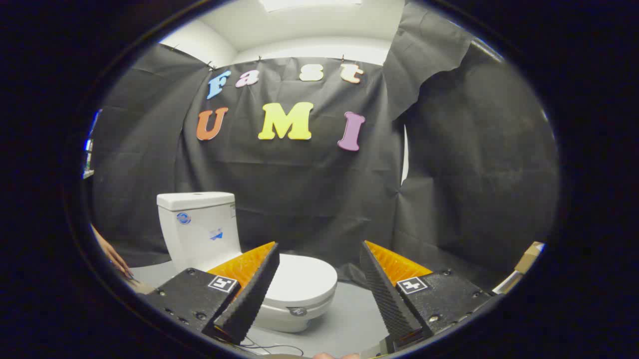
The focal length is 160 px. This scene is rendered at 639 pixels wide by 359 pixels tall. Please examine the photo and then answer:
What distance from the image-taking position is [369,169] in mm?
1069

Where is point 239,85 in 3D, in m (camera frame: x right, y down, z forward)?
(-0.764, -1.004, 1.041)

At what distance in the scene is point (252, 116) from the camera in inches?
41.18

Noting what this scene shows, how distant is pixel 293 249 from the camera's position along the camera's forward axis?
1164 mm

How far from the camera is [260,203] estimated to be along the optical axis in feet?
3.700

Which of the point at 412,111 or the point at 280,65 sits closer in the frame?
the point at 412,111

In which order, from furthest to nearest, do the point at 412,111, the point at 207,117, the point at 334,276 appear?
1. the point at 207,117
2. the point at 412,111
3. the point at 334,276

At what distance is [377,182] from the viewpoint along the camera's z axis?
3.450ft

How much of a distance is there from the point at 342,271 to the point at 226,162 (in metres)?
1.335

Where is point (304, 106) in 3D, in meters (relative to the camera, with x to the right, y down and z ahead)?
(-0.141, -0.627, 1.049)

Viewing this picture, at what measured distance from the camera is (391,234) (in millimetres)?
1022

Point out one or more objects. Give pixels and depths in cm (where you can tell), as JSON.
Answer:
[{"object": "toilet lid", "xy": [305, 278], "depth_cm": 41.7}, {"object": "tank", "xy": [202, 232], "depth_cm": 43.7}, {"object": "black cloth wall", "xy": [309, 199], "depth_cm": 113.0}, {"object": "grey floor", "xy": [350, 319]}]

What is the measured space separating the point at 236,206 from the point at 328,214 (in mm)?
729

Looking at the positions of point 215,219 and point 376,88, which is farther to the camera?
point 376,88

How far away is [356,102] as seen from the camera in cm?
106.0

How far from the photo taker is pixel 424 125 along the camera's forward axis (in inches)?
26.64

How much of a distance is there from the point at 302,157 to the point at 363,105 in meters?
0.638

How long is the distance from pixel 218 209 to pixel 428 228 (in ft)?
3.252
